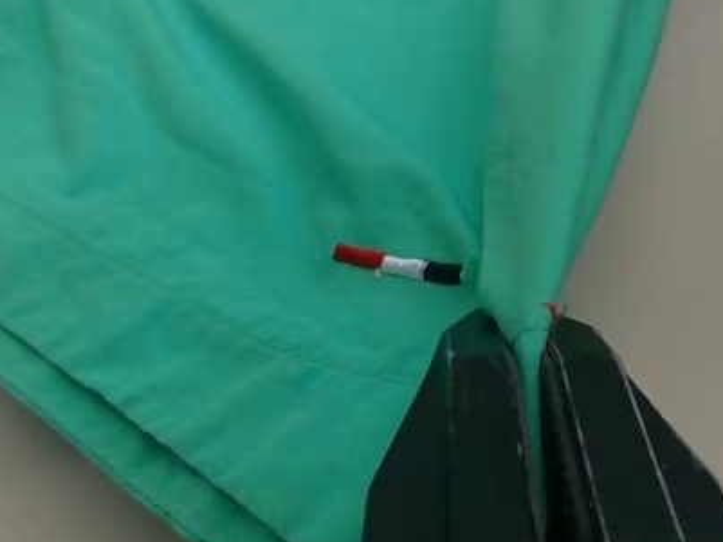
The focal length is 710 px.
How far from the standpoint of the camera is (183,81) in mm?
201

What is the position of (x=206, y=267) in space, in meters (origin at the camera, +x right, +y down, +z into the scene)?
(-0.034, -0.001, 0.159)

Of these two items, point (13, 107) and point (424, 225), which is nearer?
point (424, 225)

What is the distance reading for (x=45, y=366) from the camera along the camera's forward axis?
0.156 metres

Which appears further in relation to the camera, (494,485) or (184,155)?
(184,155)

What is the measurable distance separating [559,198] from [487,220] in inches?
0.40

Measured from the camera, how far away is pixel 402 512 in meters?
0.062

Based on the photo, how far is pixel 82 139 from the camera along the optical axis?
0.195 m

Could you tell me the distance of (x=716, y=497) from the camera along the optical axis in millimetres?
61

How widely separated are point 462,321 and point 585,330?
14 mm

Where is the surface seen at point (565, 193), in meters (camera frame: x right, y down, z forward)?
(0.028, -0.011, 0.095)

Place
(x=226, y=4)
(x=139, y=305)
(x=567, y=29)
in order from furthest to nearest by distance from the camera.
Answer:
(x=226, y=4)
(x=139, y=305)
(x=567, y=29)

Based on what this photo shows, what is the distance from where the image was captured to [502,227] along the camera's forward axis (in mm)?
94

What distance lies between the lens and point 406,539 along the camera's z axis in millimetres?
60

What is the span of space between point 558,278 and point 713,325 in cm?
11.6

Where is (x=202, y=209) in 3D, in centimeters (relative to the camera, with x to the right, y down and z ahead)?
(-3.7, -1.4, 17.3)

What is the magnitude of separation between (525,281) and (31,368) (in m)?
0.115

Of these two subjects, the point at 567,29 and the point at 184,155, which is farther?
the point at 184,155

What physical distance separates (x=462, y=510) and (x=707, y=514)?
0.022 meters

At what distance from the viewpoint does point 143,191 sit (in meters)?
0.181

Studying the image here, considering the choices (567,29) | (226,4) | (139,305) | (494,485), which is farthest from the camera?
(226,4)

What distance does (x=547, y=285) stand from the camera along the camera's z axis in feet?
0.288
